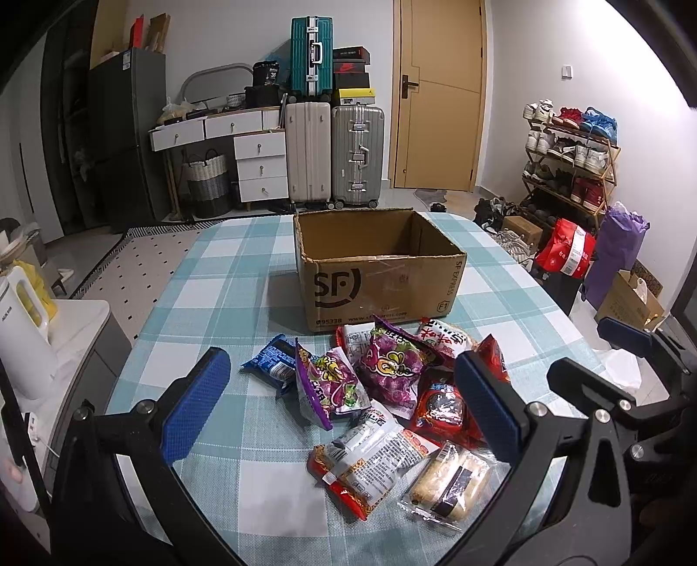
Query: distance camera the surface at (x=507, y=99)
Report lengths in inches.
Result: Approximately 68.5 inches.
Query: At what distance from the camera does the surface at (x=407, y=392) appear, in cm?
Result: Approximately 24.5 centimetres.
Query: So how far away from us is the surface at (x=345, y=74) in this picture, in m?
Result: Approximately 1.481 metres.
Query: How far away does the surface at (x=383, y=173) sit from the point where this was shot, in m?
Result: Approximately 2.313 metres.
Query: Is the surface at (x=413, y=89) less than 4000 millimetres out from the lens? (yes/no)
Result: Yes.
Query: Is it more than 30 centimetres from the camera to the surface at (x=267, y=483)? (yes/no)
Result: No.
